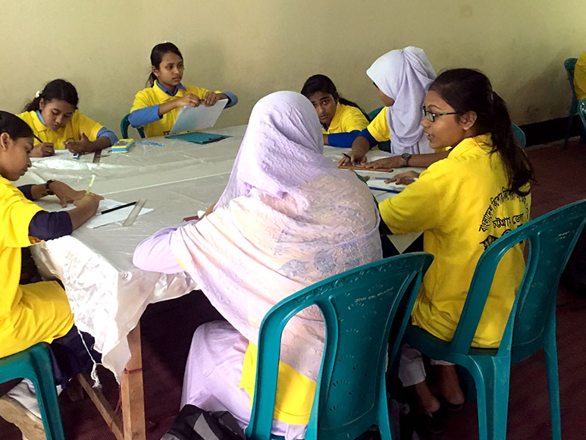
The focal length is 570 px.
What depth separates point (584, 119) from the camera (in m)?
2.71

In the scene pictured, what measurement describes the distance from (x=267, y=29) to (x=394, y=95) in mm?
1613

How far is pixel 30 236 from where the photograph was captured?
55.0 inches

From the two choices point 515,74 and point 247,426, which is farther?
point 515,74

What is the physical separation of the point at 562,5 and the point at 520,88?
971 millimetres

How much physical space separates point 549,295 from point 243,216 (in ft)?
2.85

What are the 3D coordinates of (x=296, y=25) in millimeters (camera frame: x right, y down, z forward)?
(21, -1360, 3970)

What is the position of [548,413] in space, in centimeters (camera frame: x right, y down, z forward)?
(85, 64, 191)

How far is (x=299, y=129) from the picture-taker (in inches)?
51.2

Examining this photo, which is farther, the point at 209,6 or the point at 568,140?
the point at 568,140

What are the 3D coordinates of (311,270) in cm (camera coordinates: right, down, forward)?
(4, 10, 116)

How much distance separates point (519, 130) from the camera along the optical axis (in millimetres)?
2432

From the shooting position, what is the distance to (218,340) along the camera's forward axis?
139 centimetres

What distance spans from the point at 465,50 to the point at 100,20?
3.24 m

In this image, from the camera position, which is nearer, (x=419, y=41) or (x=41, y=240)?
(x=41, y=240)

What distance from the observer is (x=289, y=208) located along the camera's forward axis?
119cm

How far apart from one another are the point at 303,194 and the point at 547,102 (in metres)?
5.60

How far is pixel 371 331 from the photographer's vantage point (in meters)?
1.15

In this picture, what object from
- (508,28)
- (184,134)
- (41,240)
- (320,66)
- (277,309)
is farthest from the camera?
(508,28)

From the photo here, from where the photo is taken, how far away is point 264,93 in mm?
3942

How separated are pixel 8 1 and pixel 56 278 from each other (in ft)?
6.13

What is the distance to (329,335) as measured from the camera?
1.07m

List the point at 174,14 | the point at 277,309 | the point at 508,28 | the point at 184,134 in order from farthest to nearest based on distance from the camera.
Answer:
1. the point at 508,28
2. the point at 174,14
3. the point at 184,134
4. the point at 277,309
